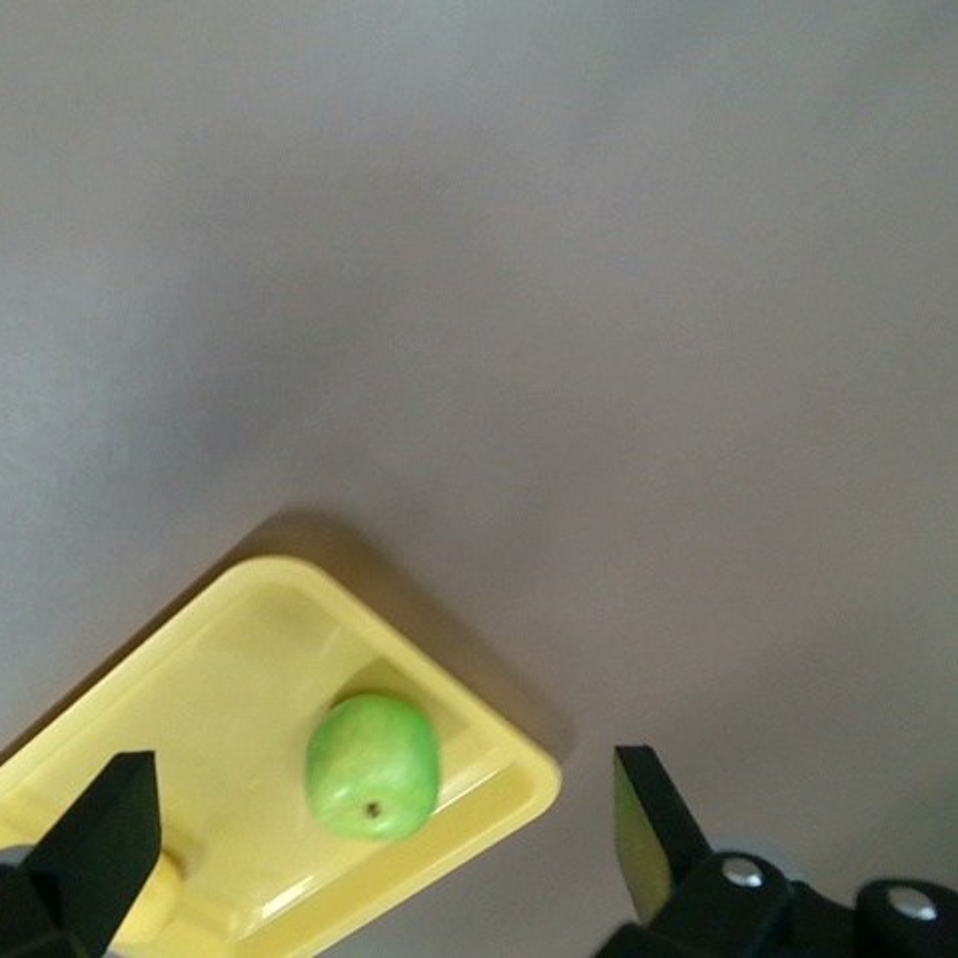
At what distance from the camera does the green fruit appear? 422 mm
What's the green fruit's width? 75 mm
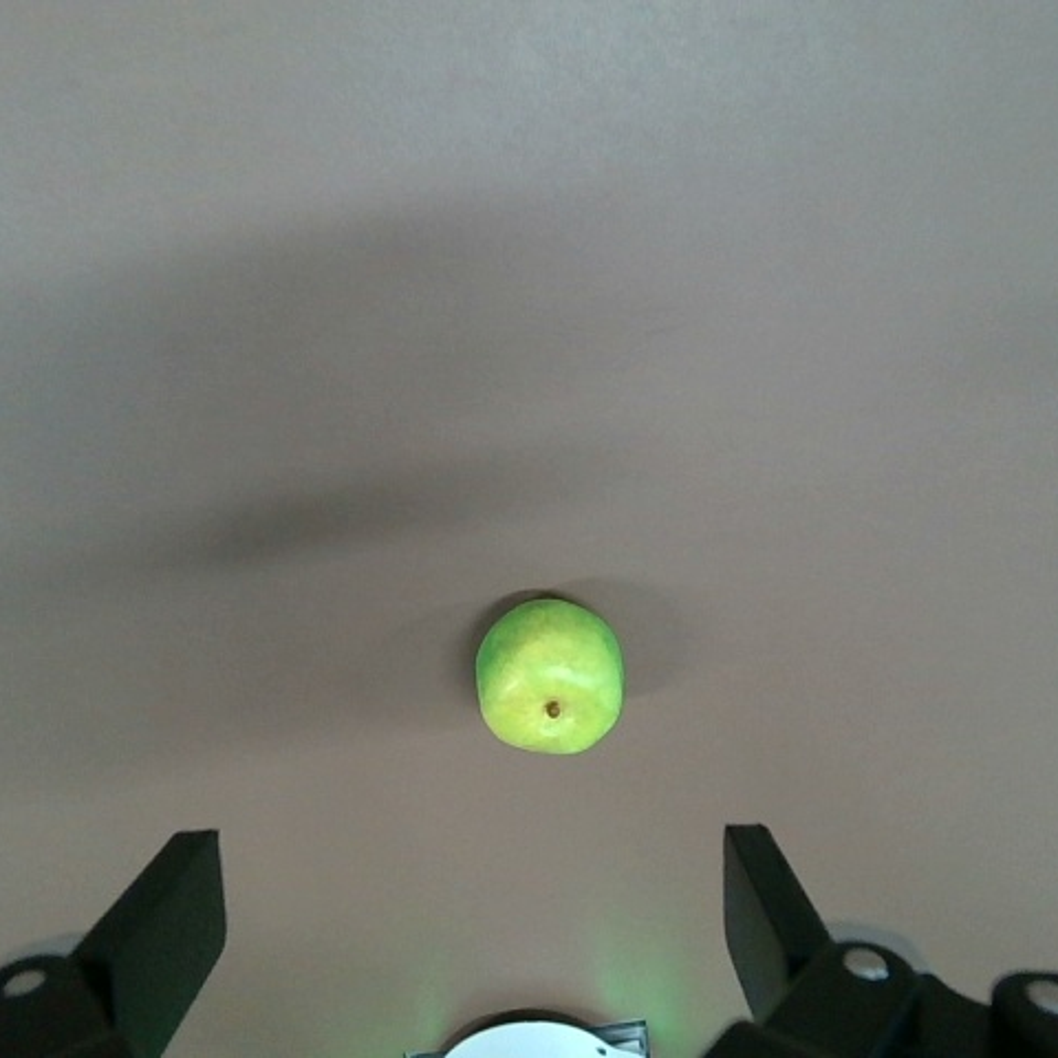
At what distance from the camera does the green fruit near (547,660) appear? 437 mm
